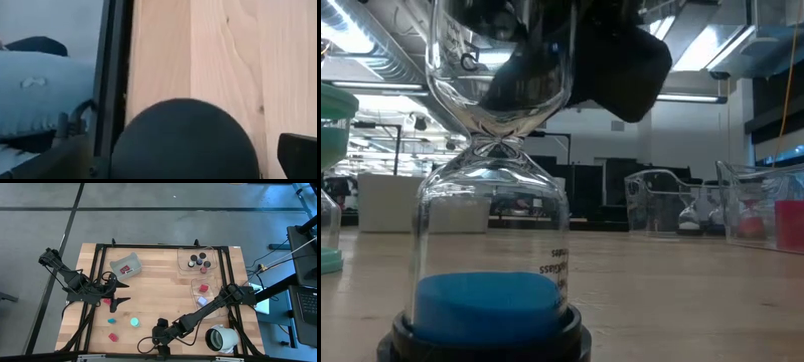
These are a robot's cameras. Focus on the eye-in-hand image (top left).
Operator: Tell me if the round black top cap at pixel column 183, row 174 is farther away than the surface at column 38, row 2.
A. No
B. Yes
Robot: A.
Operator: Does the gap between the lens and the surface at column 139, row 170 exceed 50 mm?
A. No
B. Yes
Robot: B.
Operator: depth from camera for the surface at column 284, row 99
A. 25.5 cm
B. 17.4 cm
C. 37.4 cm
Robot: B.
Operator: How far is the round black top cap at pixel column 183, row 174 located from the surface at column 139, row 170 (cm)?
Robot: 1.5 cm.
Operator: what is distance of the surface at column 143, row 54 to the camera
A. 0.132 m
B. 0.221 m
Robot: B.
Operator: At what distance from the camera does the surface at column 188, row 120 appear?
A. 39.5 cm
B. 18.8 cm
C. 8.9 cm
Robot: C.
